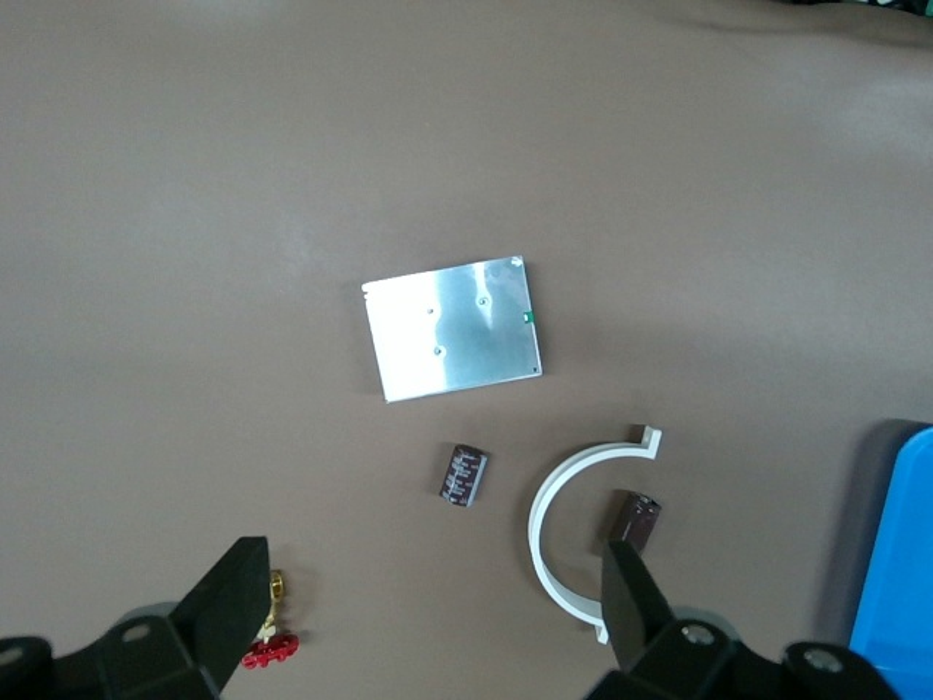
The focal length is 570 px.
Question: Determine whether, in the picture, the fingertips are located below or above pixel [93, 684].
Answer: The fingertips appear above pixel [93, 684] in the picture.

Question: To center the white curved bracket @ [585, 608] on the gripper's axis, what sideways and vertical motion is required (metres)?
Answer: The gripper should go 0.112 metres to the right and 0.194 metres down.

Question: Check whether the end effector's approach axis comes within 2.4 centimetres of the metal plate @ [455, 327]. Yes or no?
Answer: No

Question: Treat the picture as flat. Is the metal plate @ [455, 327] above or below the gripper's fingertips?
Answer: The metal plate @ [455, 327] appears above the gripper's fingertips in the picture.

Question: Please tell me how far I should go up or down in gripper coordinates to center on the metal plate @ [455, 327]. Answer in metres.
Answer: The gripper's vertical error to the metal plate @ [455, 327], expressed in its own frame, is 0.060 metres up.

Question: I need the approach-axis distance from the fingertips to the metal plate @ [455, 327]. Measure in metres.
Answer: About 0.300 metres along the axis.

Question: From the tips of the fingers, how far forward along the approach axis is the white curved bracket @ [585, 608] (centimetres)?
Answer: Estimated 32.6 centimetres.

